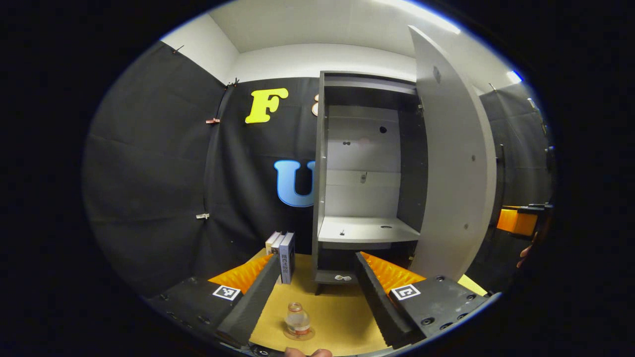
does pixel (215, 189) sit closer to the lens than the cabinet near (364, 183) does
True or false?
False.
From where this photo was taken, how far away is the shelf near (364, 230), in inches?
~20.6 in.
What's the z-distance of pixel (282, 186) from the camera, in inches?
~36.4 in.
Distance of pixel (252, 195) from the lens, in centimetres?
~93.8 cm.
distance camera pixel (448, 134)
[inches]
~11.7 in.
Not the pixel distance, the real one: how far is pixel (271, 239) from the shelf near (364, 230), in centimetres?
~38.3 cm.
